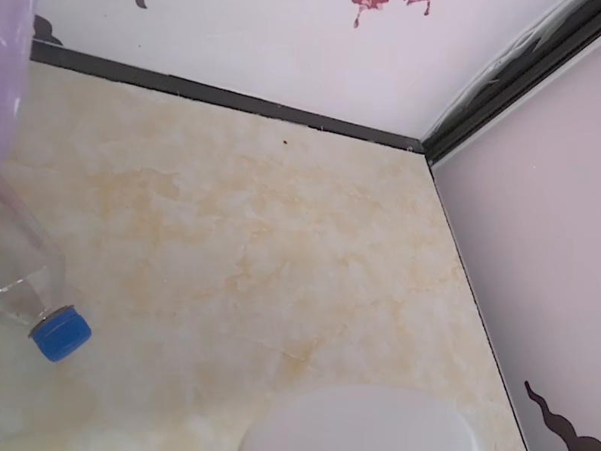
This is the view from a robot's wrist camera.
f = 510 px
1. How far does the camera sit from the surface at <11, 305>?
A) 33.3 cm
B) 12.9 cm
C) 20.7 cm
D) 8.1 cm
A) 33.3 cm
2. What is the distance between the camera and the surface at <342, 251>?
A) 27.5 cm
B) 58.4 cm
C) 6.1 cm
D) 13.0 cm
B) 58.4 cm
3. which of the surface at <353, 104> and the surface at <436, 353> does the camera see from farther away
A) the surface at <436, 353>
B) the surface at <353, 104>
B) the surface at <353, 104>
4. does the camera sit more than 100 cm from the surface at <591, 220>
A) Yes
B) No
B) No
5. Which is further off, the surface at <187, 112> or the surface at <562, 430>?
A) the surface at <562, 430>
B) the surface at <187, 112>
A) the surface at <562, 430>
